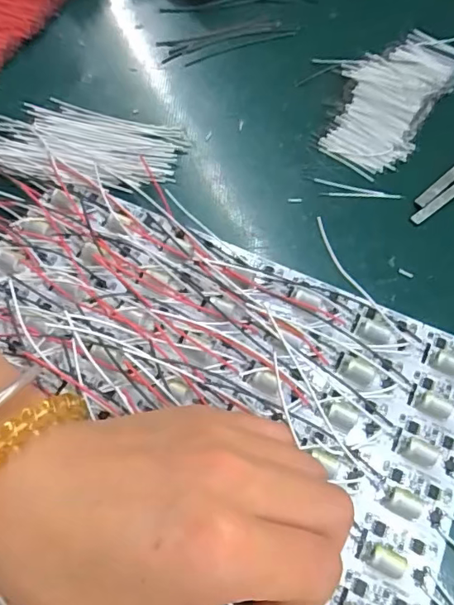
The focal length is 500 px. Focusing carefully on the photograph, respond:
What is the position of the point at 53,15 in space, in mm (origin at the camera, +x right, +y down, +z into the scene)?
(-124, -206, 370)

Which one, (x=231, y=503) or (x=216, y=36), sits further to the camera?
(x=216, y=36)

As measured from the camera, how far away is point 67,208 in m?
0.273

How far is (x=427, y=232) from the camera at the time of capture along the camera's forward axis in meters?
0.270

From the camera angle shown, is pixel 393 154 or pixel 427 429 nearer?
pixel 427 429

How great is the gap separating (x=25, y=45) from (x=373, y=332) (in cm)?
29.8

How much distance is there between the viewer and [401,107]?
0.994ft

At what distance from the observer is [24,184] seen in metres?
0.278

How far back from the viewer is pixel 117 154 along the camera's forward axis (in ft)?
0.963

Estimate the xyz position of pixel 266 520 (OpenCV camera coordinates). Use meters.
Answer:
(0.011, 0.062, 0.140)

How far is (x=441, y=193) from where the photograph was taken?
0.280 metres

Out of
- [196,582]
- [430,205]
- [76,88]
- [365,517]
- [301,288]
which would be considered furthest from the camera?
[76,88]

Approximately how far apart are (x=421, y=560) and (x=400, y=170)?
20.7cm

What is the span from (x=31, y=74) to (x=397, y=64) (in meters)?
0.236

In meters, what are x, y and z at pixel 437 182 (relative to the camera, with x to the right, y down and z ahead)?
(0.120, -0.068, 0.283)

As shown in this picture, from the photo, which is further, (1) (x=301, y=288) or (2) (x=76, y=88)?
(2) (x=76, y=88)

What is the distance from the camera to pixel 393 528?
19.4 cm

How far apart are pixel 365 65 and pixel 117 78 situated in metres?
0.160

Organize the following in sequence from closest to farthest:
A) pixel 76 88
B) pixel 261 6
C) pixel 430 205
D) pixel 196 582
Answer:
pixel 196 582 < pixel 430 205 < pixel 76 88 < pixel 261 6

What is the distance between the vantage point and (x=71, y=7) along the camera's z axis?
0.375 metres

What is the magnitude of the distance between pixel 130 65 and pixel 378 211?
0.193m

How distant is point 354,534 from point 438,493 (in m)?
0.040

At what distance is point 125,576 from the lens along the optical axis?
0.128 meters
